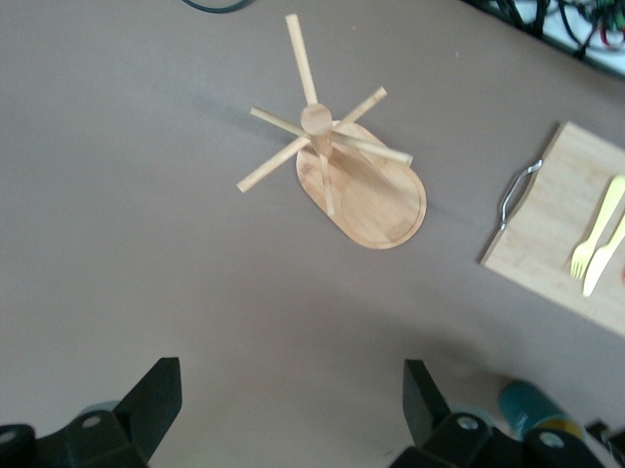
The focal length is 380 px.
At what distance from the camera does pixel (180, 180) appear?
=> ~0.592 m.
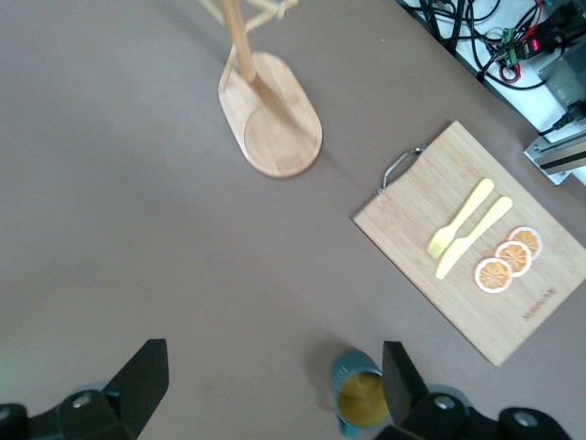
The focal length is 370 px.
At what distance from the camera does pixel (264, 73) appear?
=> ~0.612 m.
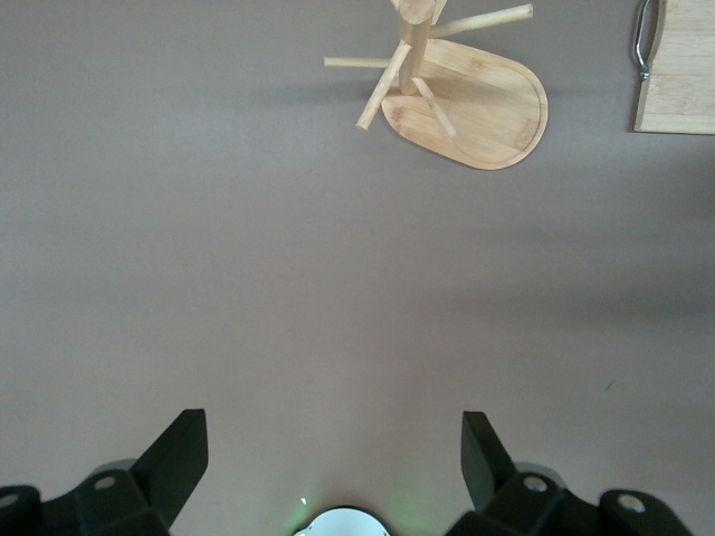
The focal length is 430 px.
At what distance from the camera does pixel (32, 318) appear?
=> ~0.688 m.
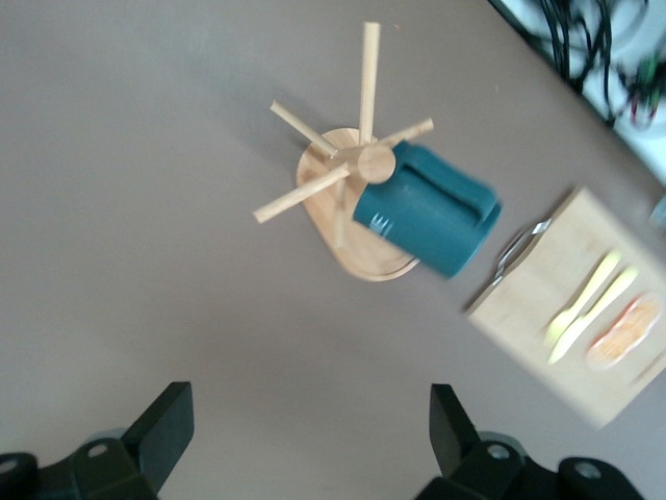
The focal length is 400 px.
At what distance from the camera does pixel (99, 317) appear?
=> ~0.547 m.
